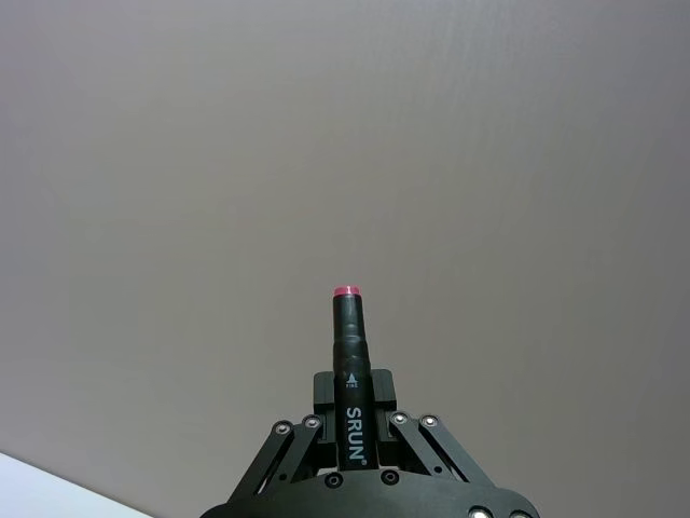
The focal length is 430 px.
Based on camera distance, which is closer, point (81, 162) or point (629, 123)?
point (629, 123)

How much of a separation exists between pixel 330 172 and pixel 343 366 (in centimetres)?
19.8

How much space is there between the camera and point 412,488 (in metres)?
0.100

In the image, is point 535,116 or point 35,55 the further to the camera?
point 35,55

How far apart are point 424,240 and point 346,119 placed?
10.8 centimetres

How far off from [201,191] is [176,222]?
0.035m

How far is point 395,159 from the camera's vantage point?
308 mm

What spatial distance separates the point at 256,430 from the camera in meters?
0.335

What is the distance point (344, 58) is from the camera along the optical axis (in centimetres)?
31.7

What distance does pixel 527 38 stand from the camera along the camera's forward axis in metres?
0.284

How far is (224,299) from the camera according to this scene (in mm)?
343

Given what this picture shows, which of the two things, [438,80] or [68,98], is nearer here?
[438,80]

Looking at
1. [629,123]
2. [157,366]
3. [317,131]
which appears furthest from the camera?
[157,366]

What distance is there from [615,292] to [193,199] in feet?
1.040

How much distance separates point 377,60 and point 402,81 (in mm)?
25

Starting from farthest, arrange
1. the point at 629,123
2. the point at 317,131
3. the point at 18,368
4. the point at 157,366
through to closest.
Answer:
1. the point at 18,368
2. the point at 157,366
3. the point at 317,131
4. the point at 629,123

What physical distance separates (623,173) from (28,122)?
48.8 cm

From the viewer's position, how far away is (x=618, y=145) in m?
0.270

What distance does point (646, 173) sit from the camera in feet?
0.870

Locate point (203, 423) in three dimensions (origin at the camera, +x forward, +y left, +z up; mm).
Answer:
(347, 114, -135)

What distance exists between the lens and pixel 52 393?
1.268ft

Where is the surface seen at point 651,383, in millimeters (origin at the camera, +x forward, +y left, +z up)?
(263, -194, -78)

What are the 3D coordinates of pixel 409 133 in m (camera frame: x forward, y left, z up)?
(0.305, -0.048, 0.091)
